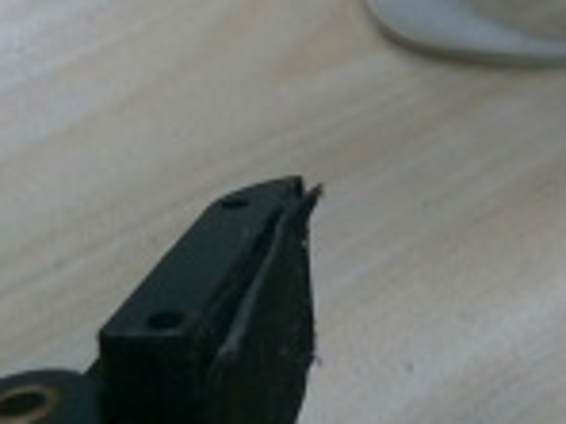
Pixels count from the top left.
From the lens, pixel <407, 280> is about 158 mm away.
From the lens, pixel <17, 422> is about 73 mm away.
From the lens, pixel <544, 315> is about 151 mm away.
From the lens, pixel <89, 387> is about 75 mm away.
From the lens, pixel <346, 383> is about 149 mm away.
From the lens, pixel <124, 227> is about 172 mm away.
